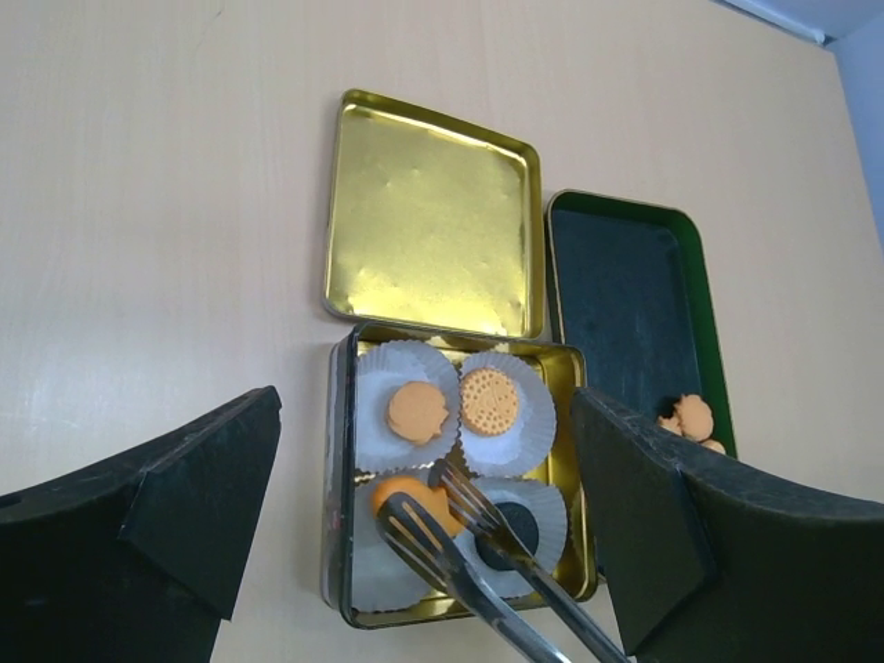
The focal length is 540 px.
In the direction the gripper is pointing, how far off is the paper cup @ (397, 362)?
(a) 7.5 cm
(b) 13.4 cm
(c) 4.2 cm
(b) 13.4 cm
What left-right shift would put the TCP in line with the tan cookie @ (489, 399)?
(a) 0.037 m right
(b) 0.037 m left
(a) 0.037 m right
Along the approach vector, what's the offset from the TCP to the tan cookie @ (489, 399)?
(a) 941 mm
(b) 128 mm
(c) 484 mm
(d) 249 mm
(b) 128 mm
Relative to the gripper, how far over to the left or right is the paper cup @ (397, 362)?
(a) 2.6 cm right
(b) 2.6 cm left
(b) 2.6 cm left
